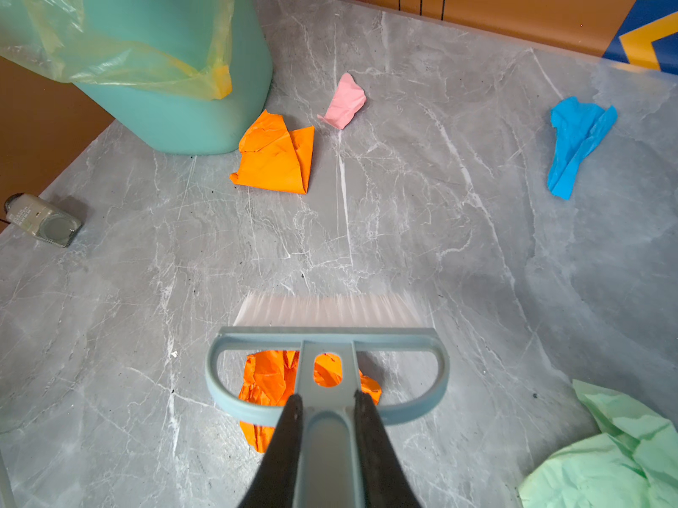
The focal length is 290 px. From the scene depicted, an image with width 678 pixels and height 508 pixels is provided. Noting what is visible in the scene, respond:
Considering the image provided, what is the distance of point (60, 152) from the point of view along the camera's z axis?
0.468 meters

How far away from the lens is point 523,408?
22.2 cm

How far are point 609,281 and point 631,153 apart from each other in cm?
12.3

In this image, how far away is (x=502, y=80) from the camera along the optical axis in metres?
0.329

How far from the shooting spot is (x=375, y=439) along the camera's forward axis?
0.066 metres

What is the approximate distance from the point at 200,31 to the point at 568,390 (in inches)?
15.93

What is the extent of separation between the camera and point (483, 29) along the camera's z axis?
391mm

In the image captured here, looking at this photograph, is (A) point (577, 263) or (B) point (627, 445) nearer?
(B) point (627, 445)

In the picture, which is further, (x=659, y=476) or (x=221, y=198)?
(x=221, y=198)

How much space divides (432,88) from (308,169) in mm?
179

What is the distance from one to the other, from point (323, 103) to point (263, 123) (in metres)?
0.085

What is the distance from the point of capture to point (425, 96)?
13.58 inches

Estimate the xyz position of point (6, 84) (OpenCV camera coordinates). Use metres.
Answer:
(-0.483, -0.231, 0.389)

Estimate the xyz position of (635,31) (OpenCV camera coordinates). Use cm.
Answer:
(31.0, -21.8, 30.5)

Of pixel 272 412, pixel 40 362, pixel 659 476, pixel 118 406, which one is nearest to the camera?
pixel 272 412

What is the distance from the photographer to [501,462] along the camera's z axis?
21.4 centimetres

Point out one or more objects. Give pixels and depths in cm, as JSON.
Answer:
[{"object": "brush", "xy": [328, 339], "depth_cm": 12.8}]

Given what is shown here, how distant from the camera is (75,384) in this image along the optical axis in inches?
12.21
